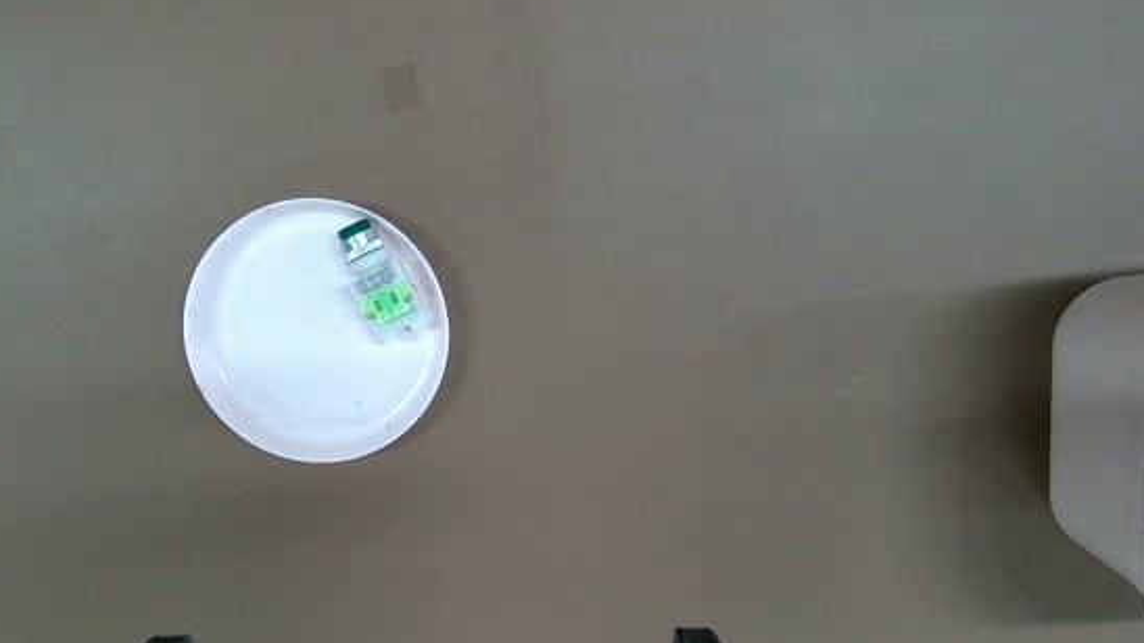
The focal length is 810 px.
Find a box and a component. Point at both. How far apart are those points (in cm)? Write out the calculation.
Box: pixel (1105, 439), depth ~ 50.2 cm
Component: pixel (376, 278), depth ~ 54.3 cm
Gap across the image ~ 47.3 cm
Depth gap = 54.3 - 50.2 = 4.1 cm
Distance = sqrt(gap across the image**2 + depth gap**2) = sqrt(47.3**2 + 4.1**2) = 47.5 cm
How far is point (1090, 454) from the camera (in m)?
0.519
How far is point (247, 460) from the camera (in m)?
0.591
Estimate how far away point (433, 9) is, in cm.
54.0
